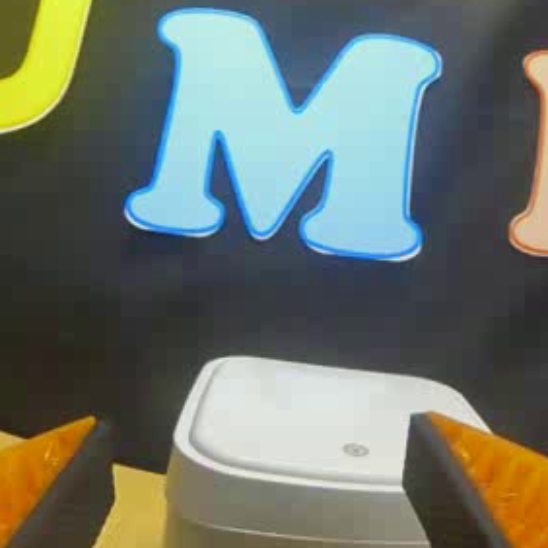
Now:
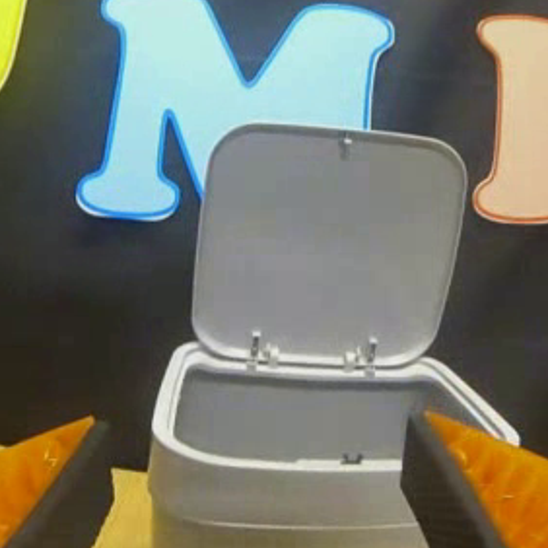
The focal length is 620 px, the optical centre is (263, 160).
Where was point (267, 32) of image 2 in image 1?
[317, 59]
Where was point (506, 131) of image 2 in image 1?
[546, 165]
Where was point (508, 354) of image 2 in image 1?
[531, 386]
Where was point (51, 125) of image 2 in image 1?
[105, 139]
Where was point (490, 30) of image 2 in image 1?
[536, 64]
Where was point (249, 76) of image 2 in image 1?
[298, 102]
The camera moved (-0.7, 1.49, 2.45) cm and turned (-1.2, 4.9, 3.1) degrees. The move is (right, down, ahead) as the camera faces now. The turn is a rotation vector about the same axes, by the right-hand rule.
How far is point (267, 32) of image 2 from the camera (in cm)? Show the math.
Same point in image 1: (317, 59)
Lens distortion: too large to triangulate
Depth ≈ 71.5 cm
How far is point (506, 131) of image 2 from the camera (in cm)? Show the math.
Same point in image 1: (546, 165)
Lens distortion: too large to triangulate
Depth ≈ 73.7 cm
